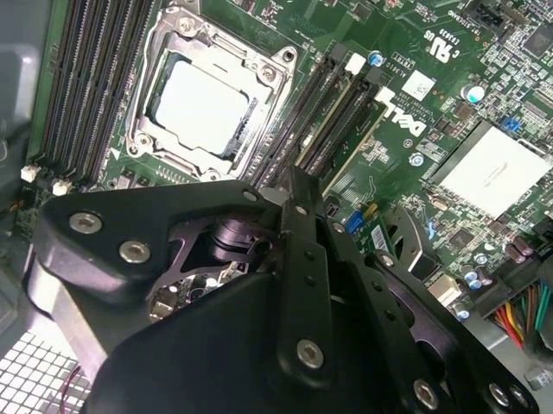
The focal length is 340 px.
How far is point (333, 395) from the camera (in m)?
0.064
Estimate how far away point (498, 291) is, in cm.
22.1
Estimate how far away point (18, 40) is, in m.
0.173
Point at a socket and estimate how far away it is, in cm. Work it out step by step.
Pixel: (207, 103)
Opposite edges: (184, 173), (231, 34)
Size in pixels = sqrt((231 - 184)^2 + (173 - 34)^2) = 147 px
True size ≈ 8.4 cm
Depth = focal length * true size / size in pixels = 340 * 8.4 / 147 = 19.4 cm
